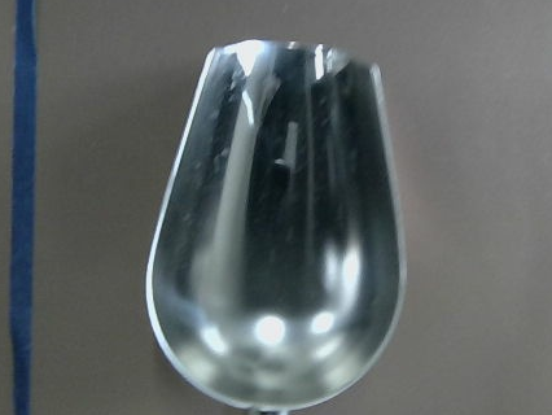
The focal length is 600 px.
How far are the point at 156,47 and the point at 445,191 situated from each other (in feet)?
0.475

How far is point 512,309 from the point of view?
0.273 m

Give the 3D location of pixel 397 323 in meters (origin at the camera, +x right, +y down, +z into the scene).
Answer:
(0.056, 0.053, 0.272)

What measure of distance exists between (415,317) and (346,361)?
0.038 m

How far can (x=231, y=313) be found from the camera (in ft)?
0.865

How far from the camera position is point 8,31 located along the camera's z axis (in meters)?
0.267

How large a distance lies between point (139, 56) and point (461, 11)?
0.480 ft

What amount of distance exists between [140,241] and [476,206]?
153 millimetres

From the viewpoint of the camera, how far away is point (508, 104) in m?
0.269

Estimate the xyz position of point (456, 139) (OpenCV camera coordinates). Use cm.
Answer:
(8.3, -3.1, 26.9)

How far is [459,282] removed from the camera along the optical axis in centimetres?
27.2

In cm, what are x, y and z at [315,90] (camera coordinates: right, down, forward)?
(1.8, -5.2, 26.4)

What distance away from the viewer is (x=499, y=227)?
27.1 centimetres

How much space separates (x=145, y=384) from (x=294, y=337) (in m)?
0.071

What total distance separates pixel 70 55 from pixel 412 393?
21.6cm

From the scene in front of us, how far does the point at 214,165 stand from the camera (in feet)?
0.867

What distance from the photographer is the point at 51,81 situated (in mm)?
268

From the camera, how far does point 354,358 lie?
10.57 inches
